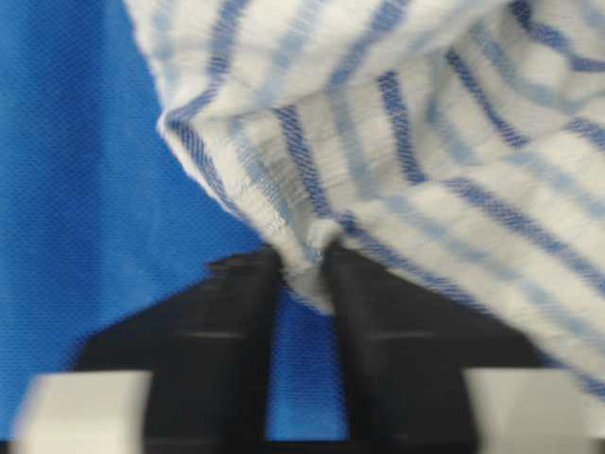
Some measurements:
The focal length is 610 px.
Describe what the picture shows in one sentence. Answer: A dark gripper with pale parts at its base is pinching a white fabric with blue stripes above a blue surface.
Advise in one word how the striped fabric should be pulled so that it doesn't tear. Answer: Gently
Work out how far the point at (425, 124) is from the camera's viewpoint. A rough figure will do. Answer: About 17cm
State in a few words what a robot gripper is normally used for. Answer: Grasping and moving objects
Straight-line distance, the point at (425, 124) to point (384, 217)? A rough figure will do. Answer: About 3cm
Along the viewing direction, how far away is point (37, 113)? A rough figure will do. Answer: About 16cm
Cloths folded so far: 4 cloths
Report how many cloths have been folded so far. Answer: So far, 4 cloths have been folded.
